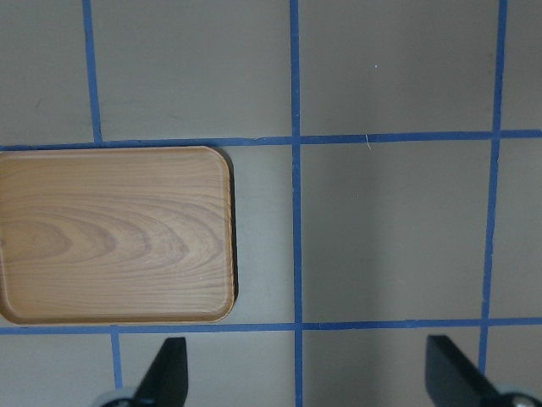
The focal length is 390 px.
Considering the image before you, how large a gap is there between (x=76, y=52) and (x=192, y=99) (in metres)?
0.149

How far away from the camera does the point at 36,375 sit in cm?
52.9

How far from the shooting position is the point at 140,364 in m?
0.525

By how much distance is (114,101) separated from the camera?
1.563 feet

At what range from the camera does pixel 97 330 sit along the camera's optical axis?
20.39 inches

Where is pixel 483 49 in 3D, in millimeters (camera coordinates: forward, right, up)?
(461, 247, 181)

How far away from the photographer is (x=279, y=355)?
0.520 meters

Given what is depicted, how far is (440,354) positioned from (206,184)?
0.387 meters

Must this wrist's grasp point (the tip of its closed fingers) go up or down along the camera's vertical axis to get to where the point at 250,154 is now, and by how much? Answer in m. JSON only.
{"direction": "up", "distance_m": 0.118}

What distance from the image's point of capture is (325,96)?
47.2 centimetres

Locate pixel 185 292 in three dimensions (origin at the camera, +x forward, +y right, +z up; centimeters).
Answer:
(50.7, -11.5, -11.7)

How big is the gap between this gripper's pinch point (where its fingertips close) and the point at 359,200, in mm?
347

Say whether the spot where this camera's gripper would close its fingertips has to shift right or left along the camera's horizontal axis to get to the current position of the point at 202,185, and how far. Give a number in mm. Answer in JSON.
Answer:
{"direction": "left", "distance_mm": 101}

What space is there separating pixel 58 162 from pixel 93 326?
0.218m

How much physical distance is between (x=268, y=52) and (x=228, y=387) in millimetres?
434

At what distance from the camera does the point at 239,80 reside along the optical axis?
47.1 centimetres

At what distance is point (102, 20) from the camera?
463mm

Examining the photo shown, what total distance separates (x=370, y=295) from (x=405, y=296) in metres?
0.045

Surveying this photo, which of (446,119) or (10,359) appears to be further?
(10,359)

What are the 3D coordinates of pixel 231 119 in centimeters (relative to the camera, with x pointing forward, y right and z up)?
(47.7, -5.3, 10.2)

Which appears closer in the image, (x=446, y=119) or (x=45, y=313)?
(x=446, y=119)

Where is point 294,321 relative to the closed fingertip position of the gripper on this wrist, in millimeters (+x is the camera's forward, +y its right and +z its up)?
(352, 14, -97)

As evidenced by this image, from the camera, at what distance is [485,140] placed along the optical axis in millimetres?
476

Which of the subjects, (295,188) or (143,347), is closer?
(295,188)

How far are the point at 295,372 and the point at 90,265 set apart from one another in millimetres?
303
